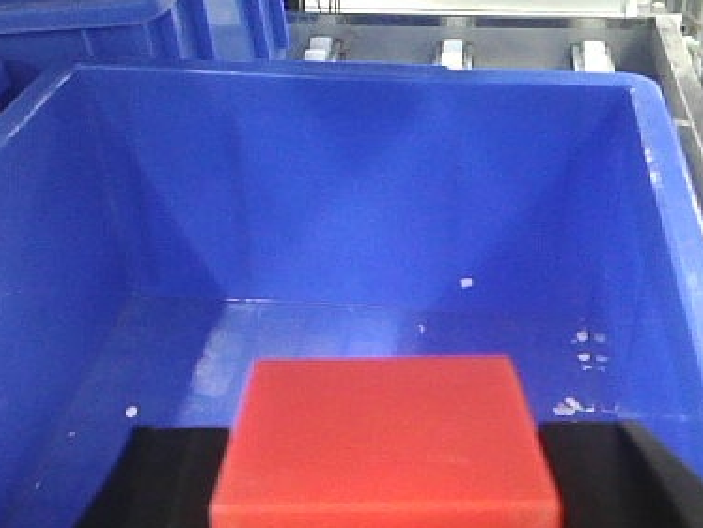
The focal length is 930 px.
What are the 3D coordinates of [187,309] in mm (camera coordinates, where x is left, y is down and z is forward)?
(110, 30, 633)

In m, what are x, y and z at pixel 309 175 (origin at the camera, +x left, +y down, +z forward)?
(0.026, -0.055, 0.583)

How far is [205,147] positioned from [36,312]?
0.471ft

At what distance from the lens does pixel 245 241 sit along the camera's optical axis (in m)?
0.62

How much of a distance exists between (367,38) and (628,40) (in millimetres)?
278

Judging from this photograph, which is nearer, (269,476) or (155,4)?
(269,476)

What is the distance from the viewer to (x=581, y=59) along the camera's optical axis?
0.96 meters

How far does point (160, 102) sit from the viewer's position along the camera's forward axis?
22.55 inches

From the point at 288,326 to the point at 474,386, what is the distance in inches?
19.86

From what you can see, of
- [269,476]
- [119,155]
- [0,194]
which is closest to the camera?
[269,476]

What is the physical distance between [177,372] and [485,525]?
502mm

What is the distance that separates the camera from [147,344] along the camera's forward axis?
60.3cm

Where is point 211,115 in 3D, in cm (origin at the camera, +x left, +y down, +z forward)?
(8.5, -9.1, 57.2)

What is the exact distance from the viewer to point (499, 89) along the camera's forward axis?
1.757ft

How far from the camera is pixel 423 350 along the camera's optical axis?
58.7 cm

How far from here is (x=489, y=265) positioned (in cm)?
59.8

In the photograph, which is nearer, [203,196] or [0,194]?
[0,194]

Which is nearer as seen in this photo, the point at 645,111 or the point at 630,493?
the point at 630,493

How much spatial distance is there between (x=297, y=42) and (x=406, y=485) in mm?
952

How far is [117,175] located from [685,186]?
35.2 cm

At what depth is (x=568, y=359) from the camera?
1.872ft

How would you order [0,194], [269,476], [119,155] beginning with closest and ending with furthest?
1. [269,476]
2. [0,194]
3. [119,155]

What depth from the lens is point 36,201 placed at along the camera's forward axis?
51.7cm
